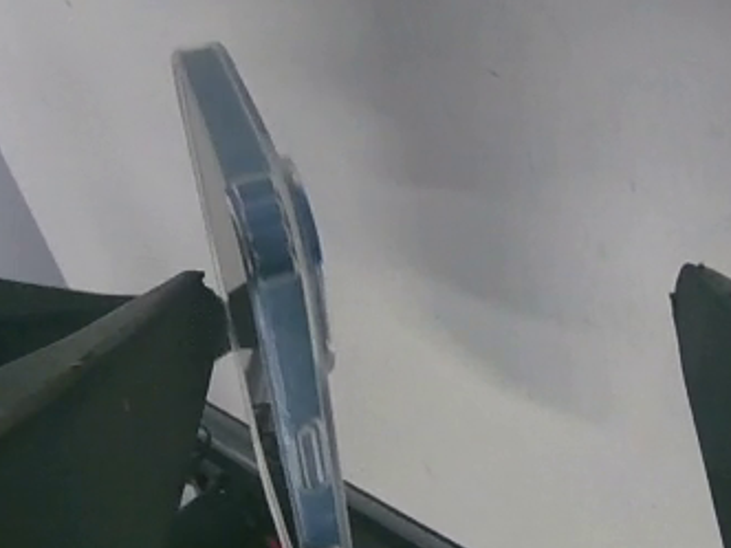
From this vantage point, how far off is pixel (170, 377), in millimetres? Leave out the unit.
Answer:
130
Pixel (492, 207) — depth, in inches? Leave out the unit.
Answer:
10.1
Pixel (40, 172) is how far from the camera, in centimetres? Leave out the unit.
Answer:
65.0
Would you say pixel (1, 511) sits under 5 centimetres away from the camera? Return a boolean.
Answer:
false
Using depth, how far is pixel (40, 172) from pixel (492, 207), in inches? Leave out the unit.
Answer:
19.0
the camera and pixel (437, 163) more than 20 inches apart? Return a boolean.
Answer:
false
